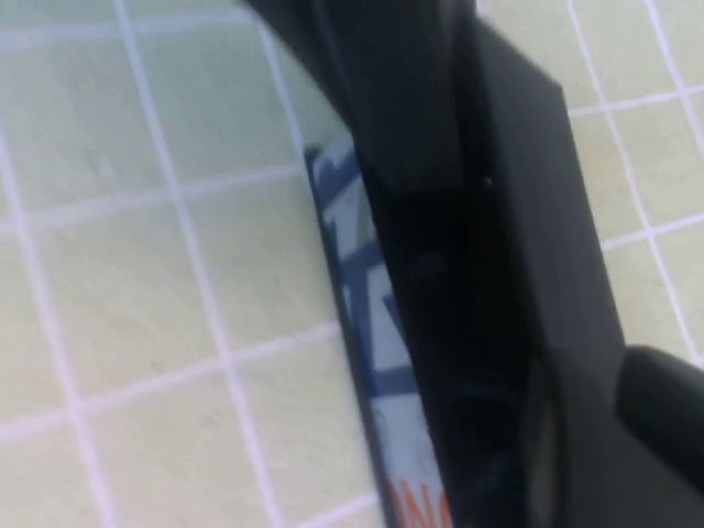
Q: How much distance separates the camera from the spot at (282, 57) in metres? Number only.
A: 0.205
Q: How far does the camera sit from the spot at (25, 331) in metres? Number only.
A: 0.169
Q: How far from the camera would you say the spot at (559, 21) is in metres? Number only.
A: 0.238
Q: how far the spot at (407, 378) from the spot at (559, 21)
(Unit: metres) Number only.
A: 0.147
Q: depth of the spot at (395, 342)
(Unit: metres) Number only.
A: 0.174
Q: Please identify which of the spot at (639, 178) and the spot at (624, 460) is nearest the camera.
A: spot at (624, 460)
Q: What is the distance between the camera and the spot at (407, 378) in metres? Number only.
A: 0.172
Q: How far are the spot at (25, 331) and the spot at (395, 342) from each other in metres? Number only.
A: 0.094
